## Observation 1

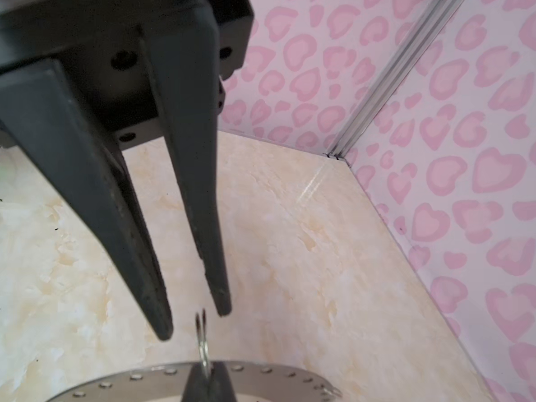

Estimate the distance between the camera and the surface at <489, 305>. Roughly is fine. 558 mm
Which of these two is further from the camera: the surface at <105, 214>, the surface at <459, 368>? The surface at <459, 368>
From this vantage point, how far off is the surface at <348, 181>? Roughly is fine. 754 mm
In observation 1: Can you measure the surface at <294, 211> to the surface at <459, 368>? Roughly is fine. 321 mm
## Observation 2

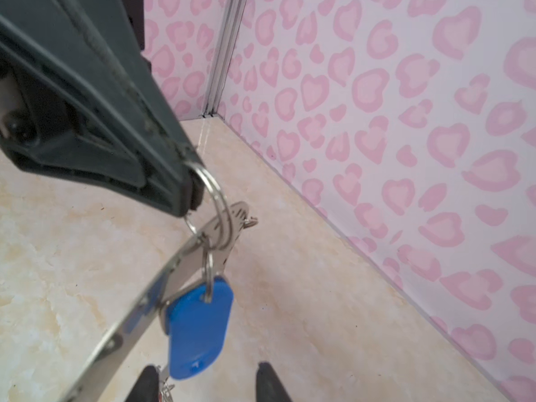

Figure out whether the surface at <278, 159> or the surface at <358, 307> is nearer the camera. The surface at <358, 307>
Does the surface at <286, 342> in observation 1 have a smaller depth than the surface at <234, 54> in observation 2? Yes
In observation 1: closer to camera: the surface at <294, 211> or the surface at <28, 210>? The surface at <28, 210>
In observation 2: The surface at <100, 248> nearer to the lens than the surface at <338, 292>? Yes
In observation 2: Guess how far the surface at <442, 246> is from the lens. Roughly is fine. 596 mm
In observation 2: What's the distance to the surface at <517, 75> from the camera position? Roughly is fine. 497 mm
